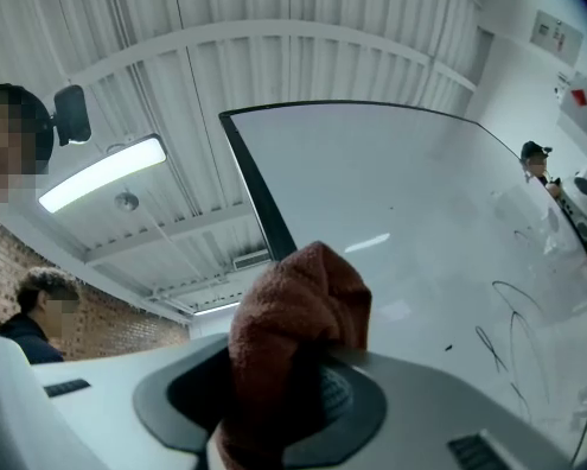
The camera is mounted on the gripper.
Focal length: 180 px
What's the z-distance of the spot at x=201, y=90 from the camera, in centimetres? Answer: I'd estimate 98.3 cm.
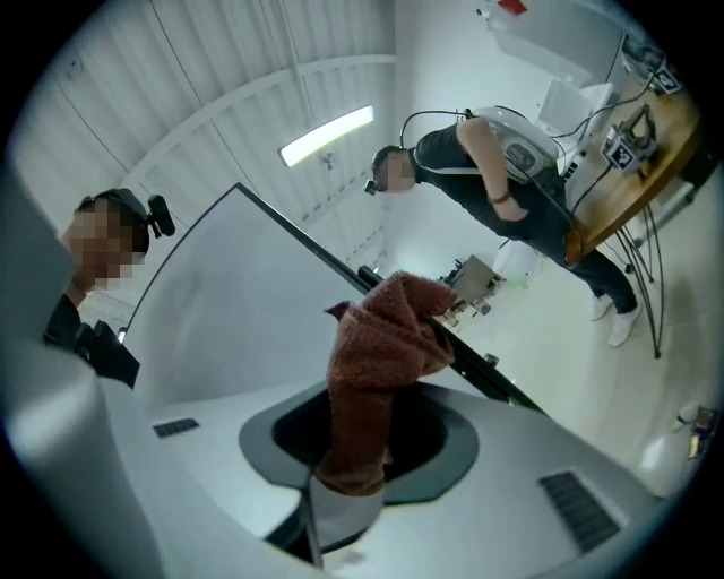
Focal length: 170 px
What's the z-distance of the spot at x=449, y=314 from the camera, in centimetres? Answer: I'd estimate 395.0 cm.
